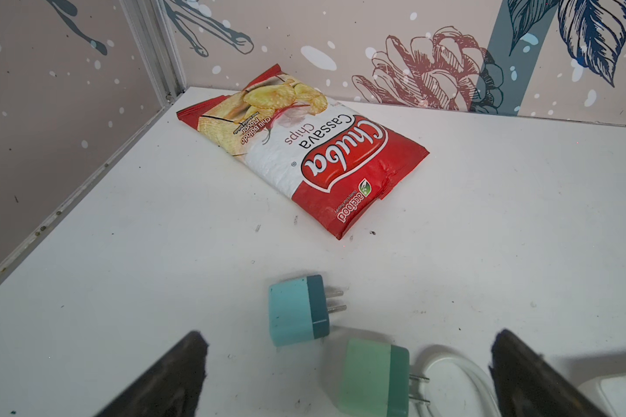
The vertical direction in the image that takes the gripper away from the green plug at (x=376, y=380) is up.
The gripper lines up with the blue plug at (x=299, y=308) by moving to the left.
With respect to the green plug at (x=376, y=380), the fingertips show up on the left side of the frame.
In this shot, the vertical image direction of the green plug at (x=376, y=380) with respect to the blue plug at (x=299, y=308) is down.
